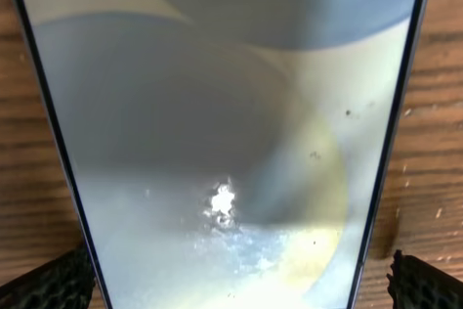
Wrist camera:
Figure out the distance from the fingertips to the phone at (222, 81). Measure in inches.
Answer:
2.2 inches
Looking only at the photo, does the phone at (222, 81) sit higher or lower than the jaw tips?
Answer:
higher
